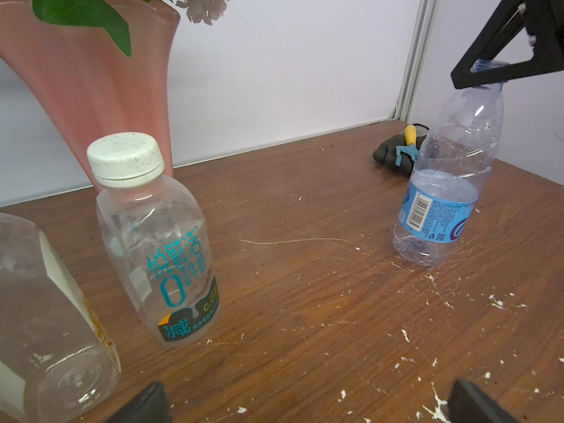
The separation between the fingertips and the blue-labelled bottle at <441, 198> measures 25.6 cm.
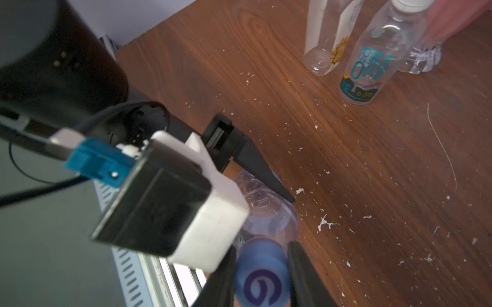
The separation between the fingertips and the blue cap at <262, 277> measures 2.4 cm.
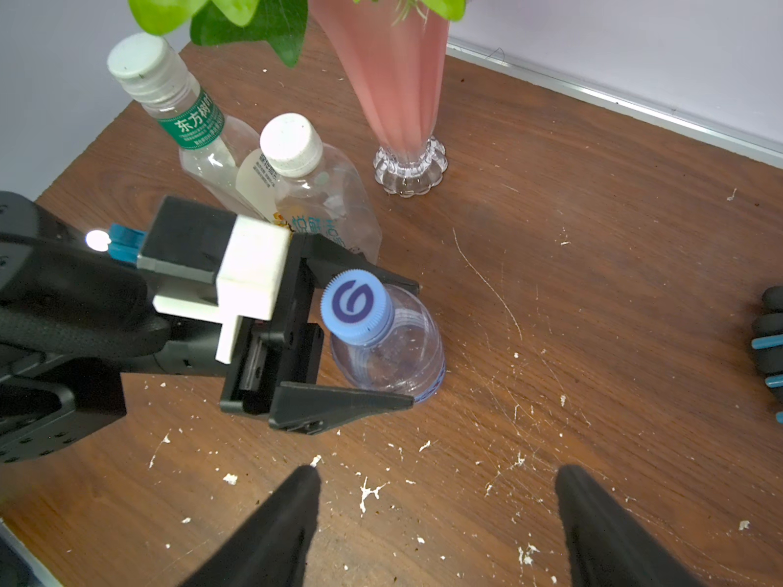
The separation between the fingertips and the blue cap at <355, 306> measures 9.5 cm.
